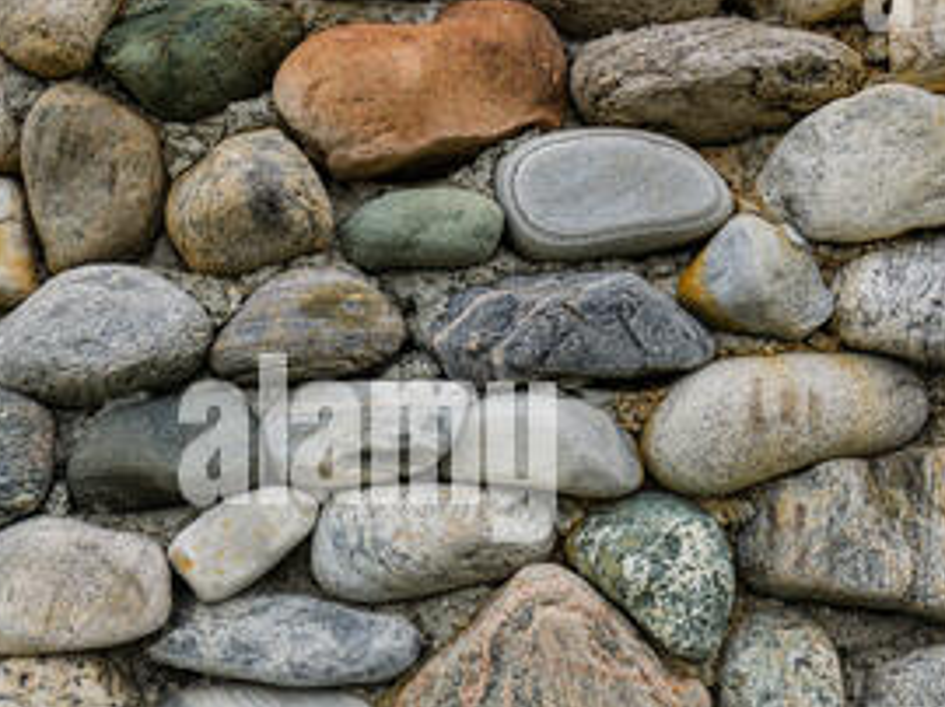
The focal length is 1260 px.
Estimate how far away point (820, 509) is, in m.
1.070
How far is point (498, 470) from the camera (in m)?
1.062
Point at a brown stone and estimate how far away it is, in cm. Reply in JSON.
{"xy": [544, 705], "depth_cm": 105.6}
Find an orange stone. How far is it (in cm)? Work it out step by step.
Pixel: (421, 89)
Endpoints: (281, 113), (565, 61)
Span in the image = √((565 − 281)² + (113 − 61)²) = 289 px
Actual span ≈ 24.6 cm
Depth = focal length × actual span ÷ span in the image = 1260 × 24.6 ÷ 289 = 107.3 cm
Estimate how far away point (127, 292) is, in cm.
107.2
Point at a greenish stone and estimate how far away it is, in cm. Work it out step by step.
Pixel: (197, 50)
Endpoints: (106, 64), (299, 36)
Span in the image = √((299 − 106)² + (64 − 36)²) = 195 px
Actual span ≈ 16.7 cm
Depth = focal length × actual span ÷ span in the image = 1260 × 16.7 ÷ 195 = 107.9 cm
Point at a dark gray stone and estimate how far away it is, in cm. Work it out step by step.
Pixel: (568, 330)
Endpoints: (428, 334), (705, 330)
Span in the image = √((705 − 428)² + (334 − 330)²) = 277 px
Actual span ≈ 23.3 cm
Depth = focal length × actual span ÷ span in the image = 1260 × 23.3 ÷ 277 = 106.0 cm
